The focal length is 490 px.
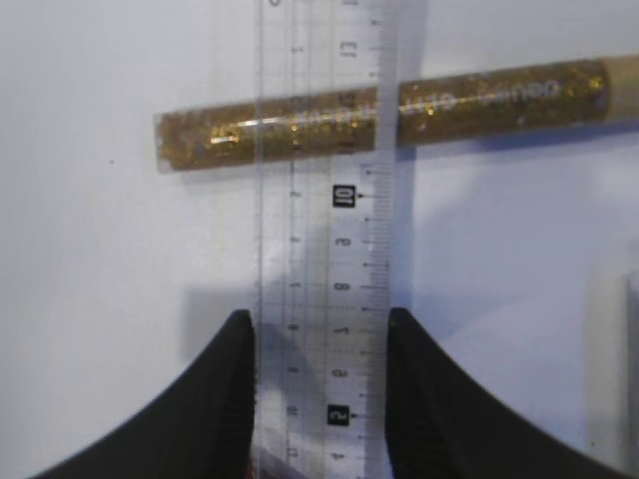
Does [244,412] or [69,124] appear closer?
[244,412]

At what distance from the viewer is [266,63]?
0.112 meters

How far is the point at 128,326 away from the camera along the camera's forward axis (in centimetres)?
13.3

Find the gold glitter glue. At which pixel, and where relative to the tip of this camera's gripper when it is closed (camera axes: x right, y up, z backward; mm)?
(439, 108), offset (26, 49, 18)

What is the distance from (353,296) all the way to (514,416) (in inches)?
1.76

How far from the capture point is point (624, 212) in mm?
114

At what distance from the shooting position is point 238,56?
12.0 cm

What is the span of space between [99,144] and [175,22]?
0.036 meters

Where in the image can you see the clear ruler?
(324,258)

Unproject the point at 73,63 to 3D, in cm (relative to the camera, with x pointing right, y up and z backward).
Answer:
(-6.3, 4.0, -12.5)

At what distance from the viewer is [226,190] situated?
0.408ft

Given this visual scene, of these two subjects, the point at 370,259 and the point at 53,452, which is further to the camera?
the point at 53,452

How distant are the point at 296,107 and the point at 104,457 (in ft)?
0.242

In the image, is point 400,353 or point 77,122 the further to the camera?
point 77,122

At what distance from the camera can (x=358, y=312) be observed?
0.368 ft

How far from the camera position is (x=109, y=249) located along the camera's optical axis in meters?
0.130

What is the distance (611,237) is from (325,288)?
68 mm

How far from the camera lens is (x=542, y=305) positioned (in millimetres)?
119

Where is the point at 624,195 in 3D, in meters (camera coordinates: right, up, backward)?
(0.070, 0.006, -0.114)
